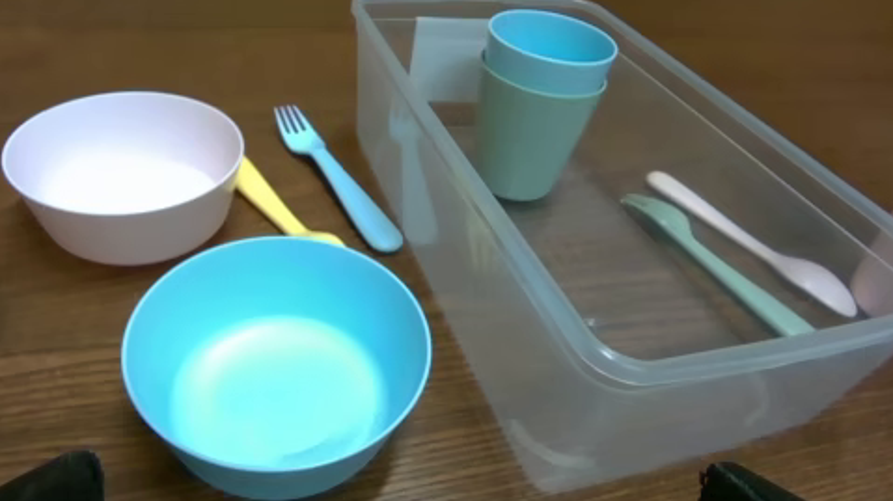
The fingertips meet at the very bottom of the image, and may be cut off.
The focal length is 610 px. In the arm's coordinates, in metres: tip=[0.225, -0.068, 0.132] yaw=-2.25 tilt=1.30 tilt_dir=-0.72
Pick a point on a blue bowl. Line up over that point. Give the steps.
Blue bowl: pixel (274, 360)
Where the gripper would land: below the picture
Error right in the picture ≈ -0.041 m
Error up in the picture ≈ 0.133 m
Picture right, in the arm's axes = (cos(yaw), sin(yaw)) = (cos(-2.25), sin(-2.25)) = (-0.628, -0.778)
Picture up, in the arm's axes = (-sin(yaw), cos(yaw)) = (0.778, -0.628)
Move = error right * picture right + error up * picture up = -0.041 * (-0.628, -0.778) + 0.133 * (0.778, -0.628) = (0.129, -0.052) m
Goal = tip + move = (0.225, -0.068) + (0.129, -0.052) = (0.354, -0.120) m
Length of the move = sqrt(0.129^2 + (-0.052)^2) = 0.139 m
Lined up to begin with (within 0.02 m)? 0.139 >= 0.02, so no
